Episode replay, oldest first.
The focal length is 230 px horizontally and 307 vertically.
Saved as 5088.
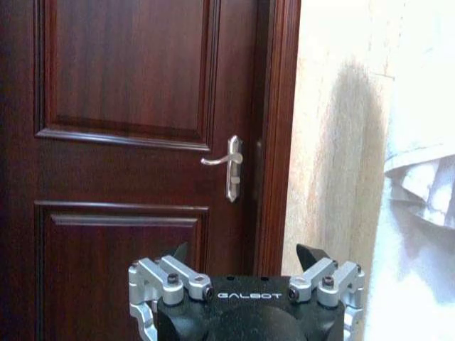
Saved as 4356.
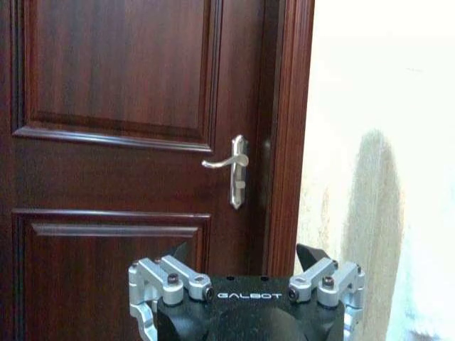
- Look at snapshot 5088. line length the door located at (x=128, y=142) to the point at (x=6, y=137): 0.277 m
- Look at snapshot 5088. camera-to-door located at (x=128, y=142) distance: 0.622 m
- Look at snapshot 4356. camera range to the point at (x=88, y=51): 0.529 m
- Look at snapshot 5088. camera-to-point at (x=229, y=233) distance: 0.699 m
